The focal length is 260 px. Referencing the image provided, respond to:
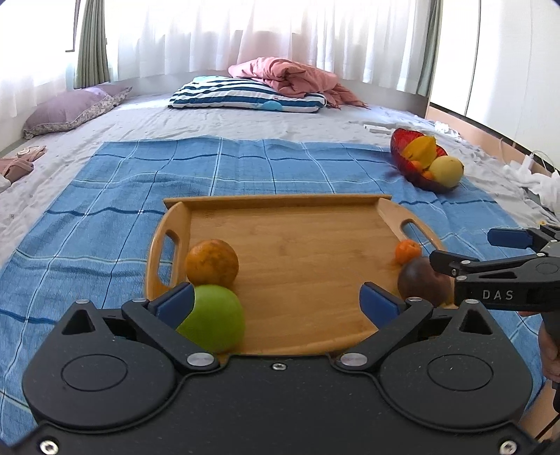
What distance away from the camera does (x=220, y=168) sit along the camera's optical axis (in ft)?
1.599

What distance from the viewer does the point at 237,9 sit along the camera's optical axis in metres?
1.167

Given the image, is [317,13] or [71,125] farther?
[317,13]

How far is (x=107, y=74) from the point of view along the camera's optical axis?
1.155 m

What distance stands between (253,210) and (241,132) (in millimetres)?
450

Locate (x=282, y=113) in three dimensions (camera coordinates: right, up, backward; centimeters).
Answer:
(1.4, 43.6, -100.6)

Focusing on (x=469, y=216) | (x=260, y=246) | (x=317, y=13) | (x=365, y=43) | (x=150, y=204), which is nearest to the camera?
(x=260, y=246)

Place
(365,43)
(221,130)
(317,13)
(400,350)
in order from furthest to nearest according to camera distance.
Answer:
(365,43)
(317,13)
(221,130)
(400,350)

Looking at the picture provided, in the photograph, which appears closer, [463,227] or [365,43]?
[463,227]

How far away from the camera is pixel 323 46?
1.371m

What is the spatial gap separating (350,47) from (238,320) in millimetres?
1780

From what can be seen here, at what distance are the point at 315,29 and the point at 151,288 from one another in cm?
171.2

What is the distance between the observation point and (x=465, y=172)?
2.279 ft

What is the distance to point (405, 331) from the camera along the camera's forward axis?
70 millimetres

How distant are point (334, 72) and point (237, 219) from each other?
152.8 centimetres

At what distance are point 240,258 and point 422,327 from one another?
0.243 meters

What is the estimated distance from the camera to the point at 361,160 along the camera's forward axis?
61.6 centimetres

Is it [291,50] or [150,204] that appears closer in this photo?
[150,204]

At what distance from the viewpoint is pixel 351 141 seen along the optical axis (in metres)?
0.771

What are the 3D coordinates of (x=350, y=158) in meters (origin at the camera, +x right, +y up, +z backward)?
(0.176, 0.154, -0.616)

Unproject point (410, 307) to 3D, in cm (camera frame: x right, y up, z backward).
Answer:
(5.0, -3.3, -8.6)

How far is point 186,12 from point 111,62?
55.7cm

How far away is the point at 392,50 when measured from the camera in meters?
1.412
